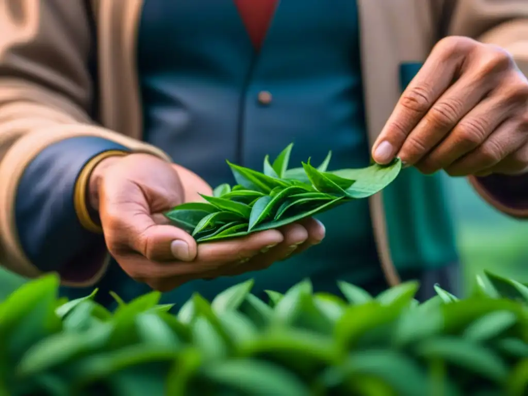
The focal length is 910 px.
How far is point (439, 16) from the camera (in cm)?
86.4
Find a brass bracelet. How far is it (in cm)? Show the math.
Pixel: (83, 188)
Edges: (81, 224), (101, 153)
Span in the image = sqrt((101 - 81)^2 + (224 - 153)^2) = 74 px
Actual span: about 5.7 cm
Distance from the camera = focal length * actual span / span in the image = 910 * 5.7 / 74 = 70.1 cm
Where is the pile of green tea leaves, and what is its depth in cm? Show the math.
Pixel: (277, 196)
Edges: (171, 221), (400, 167)
Span in the image = sqrt((400 - 171)^2 + (221 - 167)^2) = 235 px
Actual span: about 15.9 cm
Distance from the camera = focal length * actual span / span in the image = 910 * 15.9 / 235 = 61.6 cm
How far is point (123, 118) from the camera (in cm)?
83.7
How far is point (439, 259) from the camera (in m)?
0.851
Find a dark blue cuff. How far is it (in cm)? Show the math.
Pixel: (57, 204)
Edges: (45, 271), (68, 138)
Span in the image = sqrt((68 - 45)^2 + (271 - 138)^2) = 135 px
Actual span: about 10.7 cm
Distance from the camera = focal length * actual span / span in the image = 910 * 10.7 / 135 = 72.1 cm
